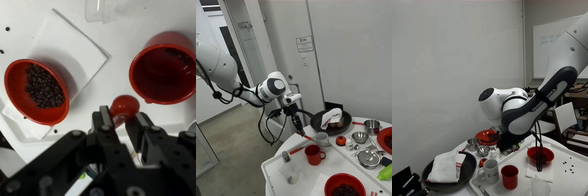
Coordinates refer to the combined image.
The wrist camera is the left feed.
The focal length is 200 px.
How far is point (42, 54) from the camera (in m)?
0.422
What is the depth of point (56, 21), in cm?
37.4
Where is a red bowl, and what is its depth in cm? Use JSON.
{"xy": [16, 87], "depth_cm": 46.2}
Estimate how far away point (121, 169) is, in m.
0.086
